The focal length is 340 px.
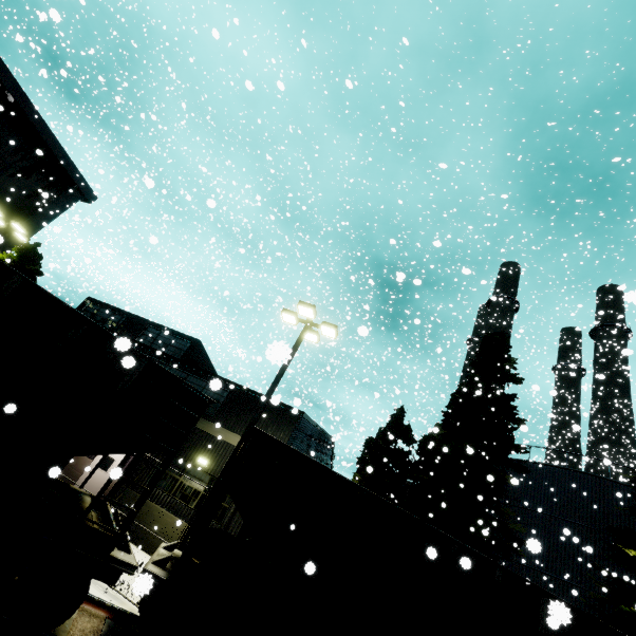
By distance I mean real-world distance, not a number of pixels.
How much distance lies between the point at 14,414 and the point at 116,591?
6522 mm

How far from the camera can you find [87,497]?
7.17 meters

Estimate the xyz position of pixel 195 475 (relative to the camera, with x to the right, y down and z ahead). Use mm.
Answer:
(-5516, 7149, 15127)

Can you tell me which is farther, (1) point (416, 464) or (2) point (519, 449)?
(1) point (416, 464)

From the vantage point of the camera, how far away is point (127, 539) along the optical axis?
19.5 ft

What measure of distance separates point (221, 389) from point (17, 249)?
14.1 meters

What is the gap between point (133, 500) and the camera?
14595mm

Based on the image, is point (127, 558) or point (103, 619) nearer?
point (127, 558)

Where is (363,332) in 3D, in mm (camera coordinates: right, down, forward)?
(489, 155, 3599)

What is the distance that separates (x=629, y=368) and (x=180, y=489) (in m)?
17.4

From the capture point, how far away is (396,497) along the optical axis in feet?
51.1

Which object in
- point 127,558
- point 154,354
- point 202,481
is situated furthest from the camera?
point 154,354

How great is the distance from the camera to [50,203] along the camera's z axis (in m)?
22.7

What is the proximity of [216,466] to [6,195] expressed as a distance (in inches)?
829

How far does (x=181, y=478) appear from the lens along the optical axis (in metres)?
15.1

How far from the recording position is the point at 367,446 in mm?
30480

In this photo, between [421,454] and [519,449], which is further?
[421,454]

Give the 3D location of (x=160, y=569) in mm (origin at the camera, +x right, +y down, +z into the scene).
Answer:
(-2834, 4525, 5970)

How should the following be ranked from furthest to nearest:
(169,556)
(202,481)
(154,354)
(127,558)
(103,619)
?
(154,354), (202,481), (103,619), (169,556), (127,558)

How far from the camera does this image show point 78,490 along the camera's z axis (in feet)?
24.0

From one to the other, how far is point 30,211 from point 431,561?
1131 inches

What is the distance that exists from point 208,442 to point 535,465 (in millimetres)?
20965

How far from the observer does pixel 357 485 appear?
7130 mm
